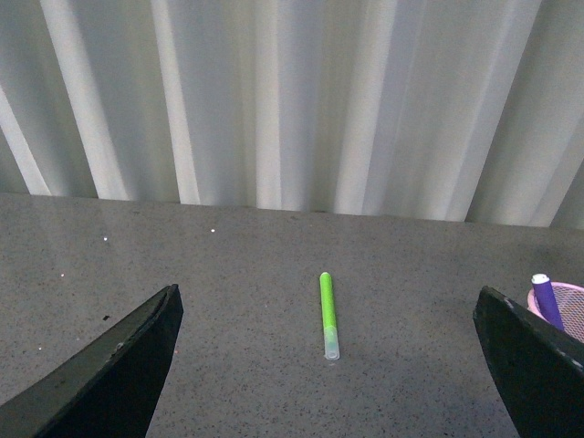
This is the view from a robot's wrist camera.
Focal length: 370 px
Comparing the point at (532, 225) and the point at (569, 87), the more distant object is the point at (532, 225).
The distance between the camera and the point at (231, 286) comes out to 49.4 centimetres.
The Euclidean distance from the point at (231, 286) to the point at (138, 88) measures 36.9 centimetres.
Of the point at (297, 242) and the point at (182, 401), the lower depth value goes to the point at (182, 401).
Between the point at (532, 225) and the point at (297, 242), the distance is 45.1 centimetres.
Along the camera's viewing axis, the point at (138, 88) is 59.7 centimetres out.
The estimated depth of the point at (453, 67) from the camera is 55.2 centimetres.
